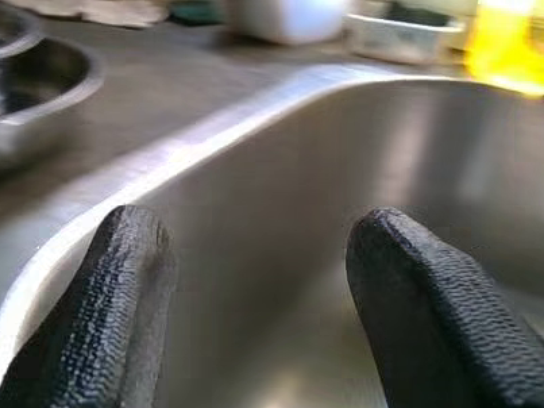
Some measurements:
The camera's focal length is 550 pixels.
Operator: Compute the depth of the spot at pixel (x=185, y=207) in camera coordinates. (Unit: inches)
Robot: 10.5 inches.
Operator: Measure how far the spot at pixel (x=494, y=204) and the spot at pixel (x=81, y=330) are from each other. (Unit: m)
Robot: 0.452 metres.
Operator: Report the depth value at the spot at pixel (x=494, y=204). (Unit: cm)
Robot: 46.6 centimetres.
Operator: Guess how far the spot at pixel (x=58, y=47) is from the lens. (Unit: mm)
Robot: 287 millimetres.
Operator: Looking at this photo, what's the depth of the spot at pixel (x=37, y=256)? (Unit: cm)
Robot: 17.9 centimetres.
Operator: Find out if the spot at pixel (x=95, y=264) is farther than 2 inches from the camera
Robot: Yep.
